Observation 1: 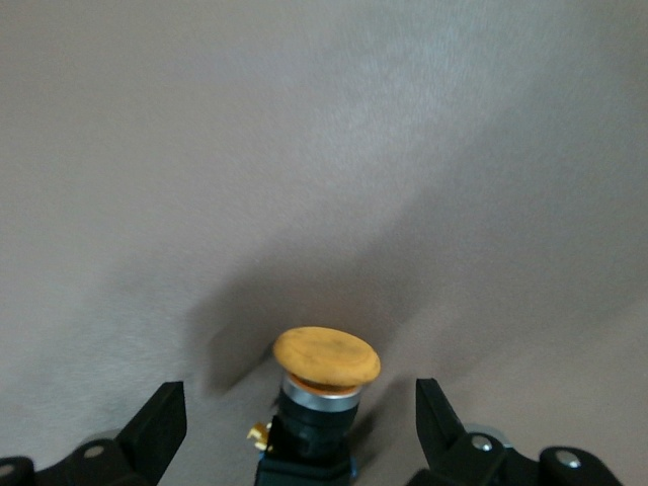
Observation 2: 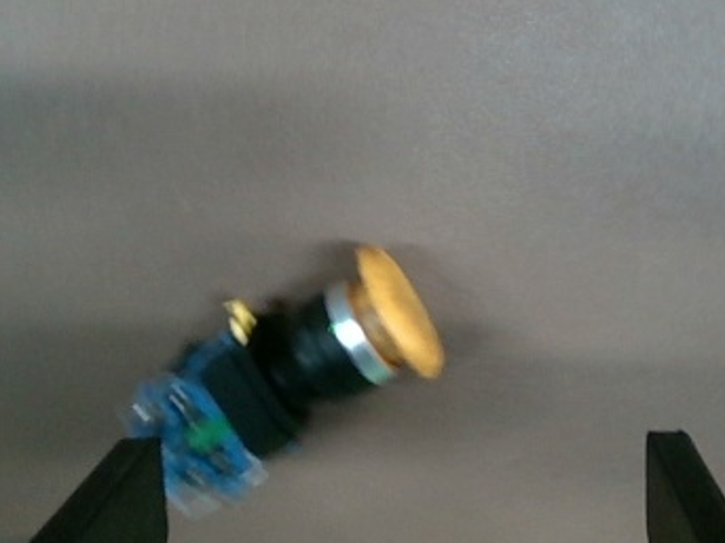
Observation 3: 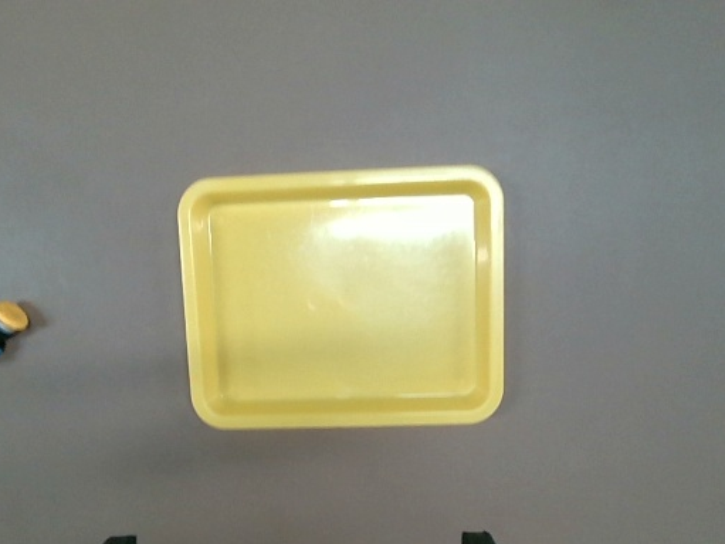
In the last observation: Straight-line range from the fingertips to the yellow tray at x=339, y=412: 0.423m.
